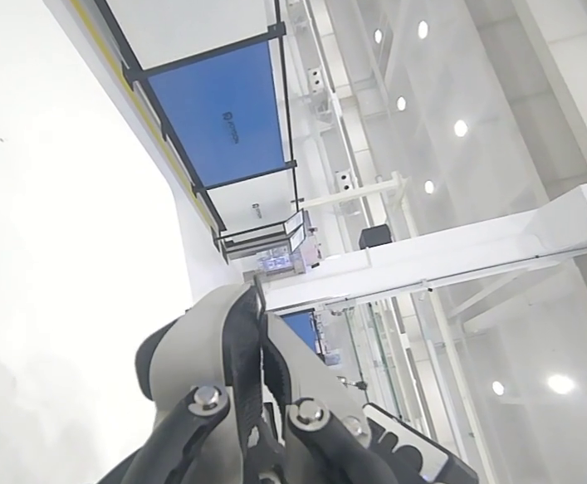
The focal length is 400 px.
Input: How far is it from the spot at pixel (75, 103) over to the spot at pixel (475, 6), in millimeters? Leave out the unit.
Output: 4335
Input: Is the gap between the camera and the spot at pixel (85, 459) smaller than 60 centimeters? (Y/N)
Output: Y
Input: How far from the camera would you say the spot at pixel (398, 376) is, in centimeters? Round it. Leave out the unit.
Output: 518
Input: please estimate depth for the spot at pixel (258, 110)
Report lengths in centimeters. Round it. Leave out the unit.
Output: 287
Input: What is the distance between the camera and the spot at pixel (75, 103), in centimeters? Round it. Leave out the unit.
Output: 42
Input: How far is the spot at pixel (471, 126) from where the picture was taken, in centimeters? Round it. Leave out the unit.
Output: 406
